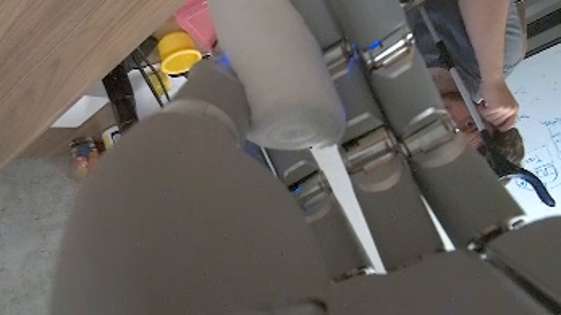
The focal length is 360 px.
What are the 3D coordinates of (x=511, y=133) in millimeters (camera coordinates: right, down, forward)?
(687, -61, 1129)

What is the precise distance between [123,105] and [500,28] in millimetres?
932

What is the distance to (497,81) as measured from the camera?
105.1cm

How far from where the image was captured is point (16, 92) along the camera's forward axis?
520 millimetres

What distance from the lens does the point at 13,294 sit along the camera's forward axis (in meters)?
0.829

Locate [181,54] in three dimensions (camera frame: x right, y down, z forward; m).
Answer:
(-0.193, -0.182, 0.700)

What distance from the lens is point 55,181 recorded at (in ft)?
3.326

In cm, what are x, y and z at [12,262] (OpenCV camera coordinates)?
(-68.3, 24.6, 85.1)

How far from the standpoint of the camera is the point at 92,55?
1.689 feet

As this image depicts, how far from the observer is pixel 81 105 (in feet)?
2.333

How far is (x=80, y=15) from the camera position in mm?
432

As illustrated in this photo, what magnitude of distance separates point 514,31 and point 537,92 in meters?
0.645

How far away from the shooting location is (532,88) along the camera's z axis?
5.178ft

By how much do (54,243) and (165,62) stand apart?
2.035 feet

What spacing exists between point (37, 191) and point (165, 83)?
528 mm

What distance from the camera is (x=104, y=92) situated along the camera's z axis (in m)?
0.721
